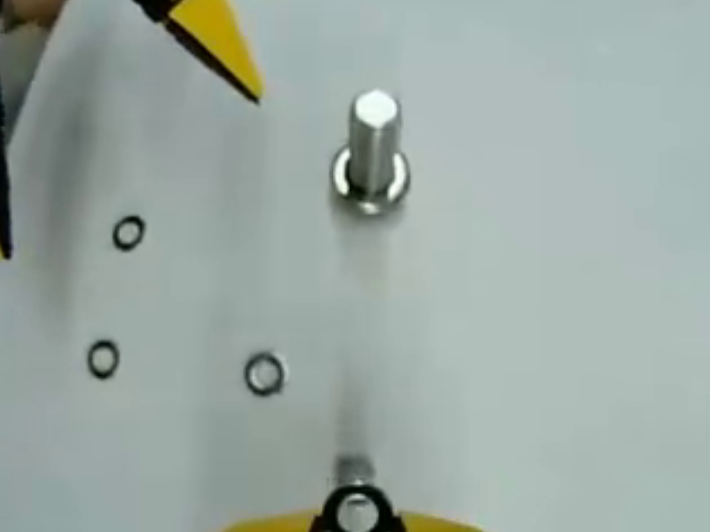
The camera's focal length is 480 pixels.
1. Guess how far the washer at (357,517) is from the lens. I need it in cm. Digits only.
12.1
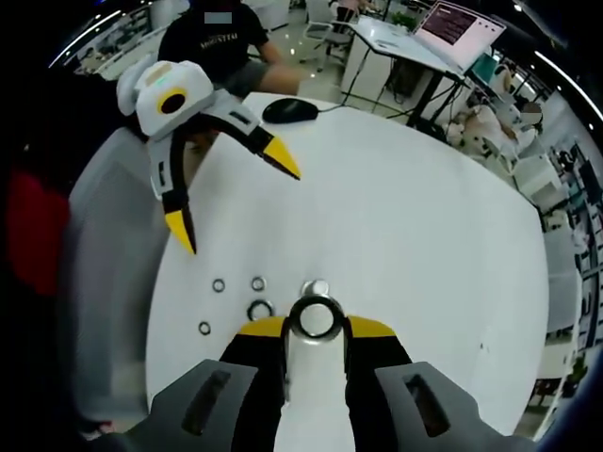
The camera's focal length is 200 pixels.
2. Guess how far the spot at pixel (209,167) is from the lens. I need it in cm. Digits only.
29.9
